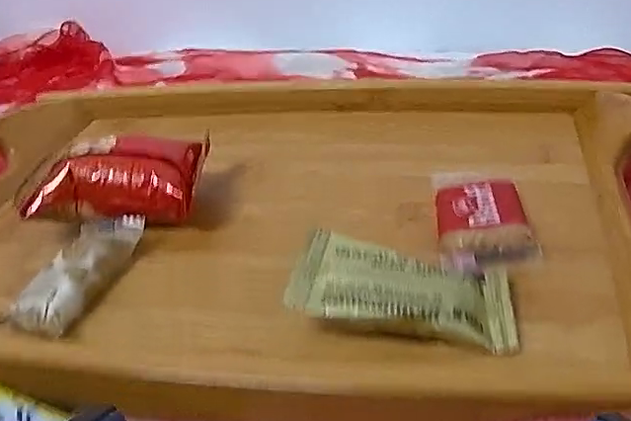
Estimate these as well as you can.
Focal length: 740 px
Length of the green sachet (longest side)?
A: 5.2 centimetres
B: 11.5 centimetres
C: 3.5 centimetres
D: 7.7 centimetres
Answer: D
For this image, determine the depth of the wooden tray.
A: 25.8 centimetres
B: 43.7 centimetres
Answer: A
